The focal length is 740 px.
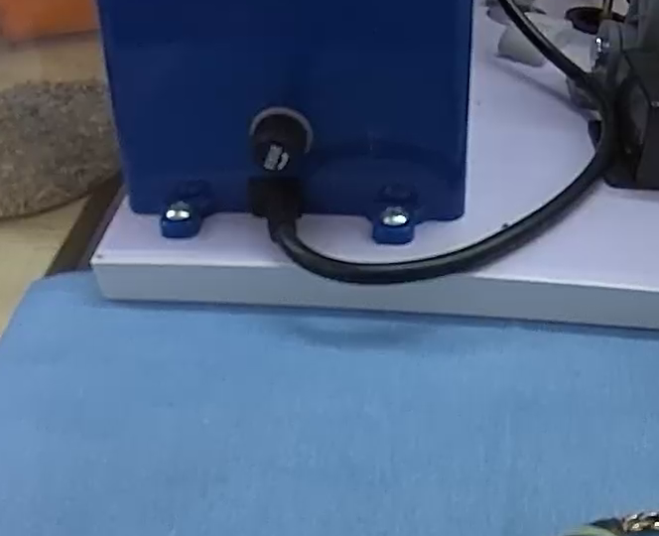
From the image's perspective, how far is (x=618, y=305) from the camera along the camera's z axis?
0.19 metres

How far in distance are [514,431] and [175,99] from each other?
0.12m

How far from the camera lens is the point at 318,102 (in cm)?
19.3

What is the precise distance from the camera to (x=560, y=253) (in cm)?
20.0

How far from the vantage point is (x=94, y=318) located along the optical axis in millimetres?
212

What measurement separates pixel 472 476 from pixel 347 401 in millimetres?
37

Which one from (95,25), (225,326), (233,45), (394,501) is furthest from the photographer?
(95,25)

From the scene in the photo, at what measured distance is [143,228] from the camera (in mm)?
217

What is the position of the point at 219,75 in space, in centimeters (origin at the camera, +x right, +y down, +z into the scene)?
(-2.9, -5.1, 19.0)

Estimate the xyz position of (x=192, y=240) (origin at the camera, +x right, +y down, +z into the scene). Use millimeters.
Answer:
(-40, -8, 212)

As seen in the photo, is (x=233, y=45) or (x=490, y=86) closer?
(x=233, y=45)

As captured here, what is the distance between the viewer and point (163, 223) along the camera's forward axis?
0.693 feet

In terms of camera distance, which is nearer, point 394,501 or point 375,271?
point 394,501

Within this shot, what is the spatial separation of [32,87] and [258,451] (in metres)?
0.16

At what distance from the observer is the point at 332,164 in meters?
0.20

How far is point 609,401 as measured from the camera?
179mm

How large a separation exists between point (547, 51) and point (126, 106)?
6.17 inches

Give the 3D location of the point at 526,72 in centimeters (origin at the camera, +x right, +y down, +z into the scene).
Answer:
(7.7, -8.0, 28.5)

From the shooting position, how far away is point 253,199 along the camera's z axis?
0.696 feet

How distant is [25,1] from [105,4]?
66 mm

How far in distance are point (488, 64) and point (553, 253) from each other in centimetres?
12.0

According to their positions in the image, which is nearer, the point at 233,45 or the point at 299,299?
the point at 233,45

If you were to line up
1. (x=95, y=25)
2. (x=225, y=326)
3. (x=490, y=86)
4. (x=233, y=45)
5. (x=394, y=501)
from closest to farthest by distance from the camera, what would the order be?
1. (x=394, y=501)
2. (x=233, y=45)
3. (x=225, y=326)
4. (x=95, y=25)
5. (x=490, y=86)
